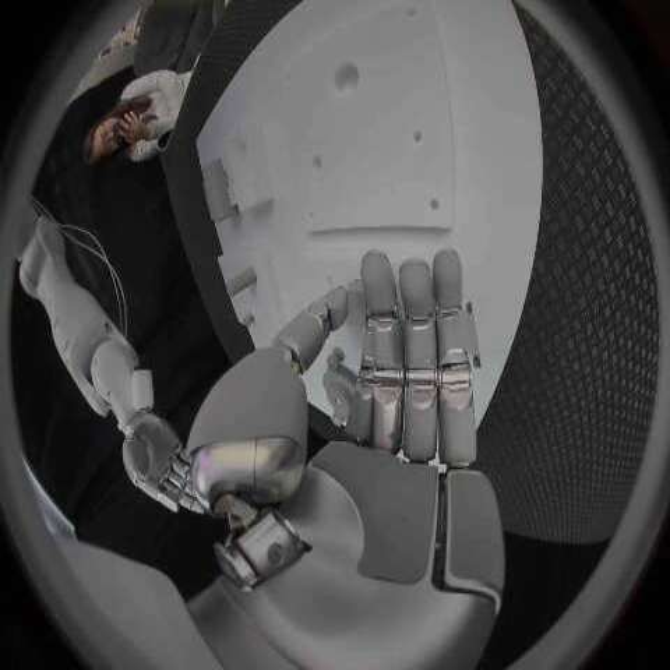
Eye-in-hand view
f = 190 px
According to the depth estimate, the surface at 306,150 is 11 centimeters from the camera.
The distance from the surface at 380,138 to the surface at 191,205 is 41 centimeters.
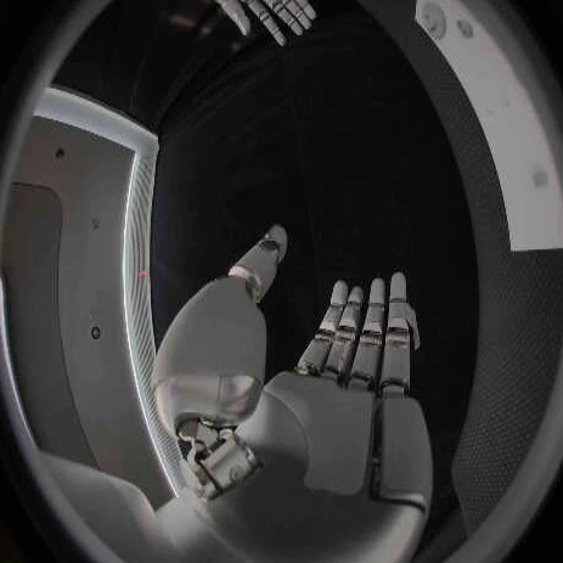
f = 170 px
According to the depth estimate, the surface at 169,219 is 106 centimeters from the camera.
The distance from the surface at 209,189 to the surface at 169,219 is 46 centimeters.
